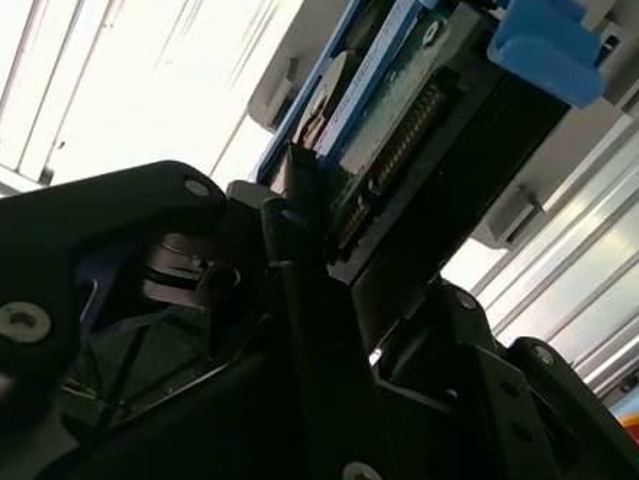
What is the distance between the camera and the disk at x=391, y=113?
12 centimeters
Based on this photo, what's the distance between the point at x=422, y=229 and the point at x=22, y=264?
7 centimeters
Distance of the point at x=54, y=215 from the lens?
9 centimeters
